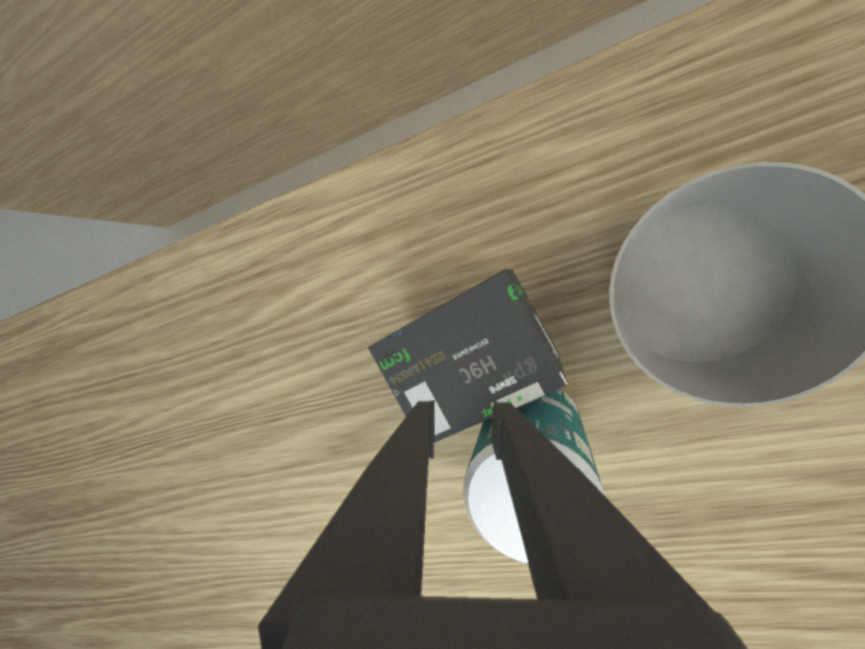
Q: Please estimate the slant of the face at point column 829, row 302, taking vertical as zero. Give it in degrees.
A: 12
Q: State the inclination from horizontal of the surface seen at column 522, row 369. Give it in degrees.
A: 0
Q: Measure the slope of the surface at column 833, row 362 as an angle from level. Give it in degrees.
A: 81
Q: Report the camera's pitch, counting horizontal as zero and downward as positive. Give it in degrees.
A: 72
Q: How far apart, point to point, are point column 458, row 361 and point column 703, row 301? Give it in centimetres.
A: 18
